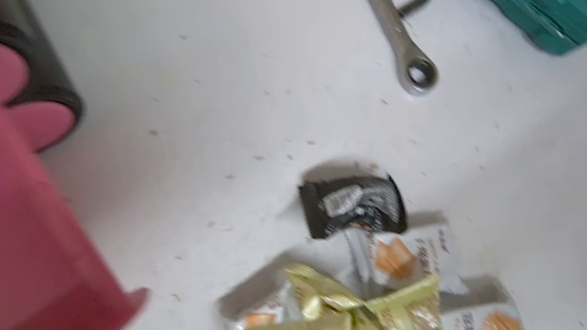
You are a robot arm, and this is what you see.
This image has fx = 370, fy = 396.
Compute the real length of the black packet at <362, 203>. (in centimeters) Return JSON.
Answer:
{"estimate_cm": 7.1}
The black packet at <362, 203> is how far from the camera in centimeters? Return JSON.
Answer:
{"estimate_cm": 26.6}
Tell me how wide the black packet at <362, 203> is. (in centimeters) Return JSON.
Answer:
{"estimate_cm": 3.3}
